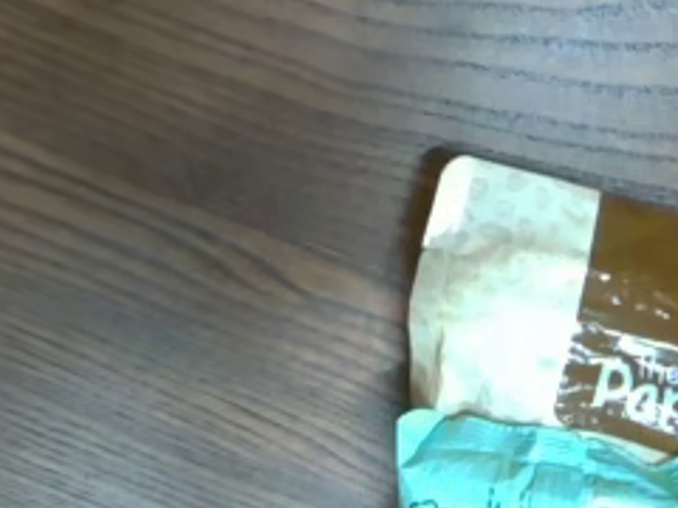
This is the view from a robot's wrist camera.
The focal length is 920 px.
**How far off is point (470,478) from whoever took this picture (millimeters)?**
257 millimeters

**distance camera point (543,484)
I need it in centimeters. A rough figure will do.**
25 centimeters

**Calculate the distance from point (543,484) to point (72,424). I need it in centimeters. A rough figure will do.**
14 centimeters

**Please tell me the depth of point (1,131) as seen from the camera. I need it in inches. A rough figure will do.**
11 inches

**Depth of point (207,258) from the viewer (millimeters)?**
279 millimeters

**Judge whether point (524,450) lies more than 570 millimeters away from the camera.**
no

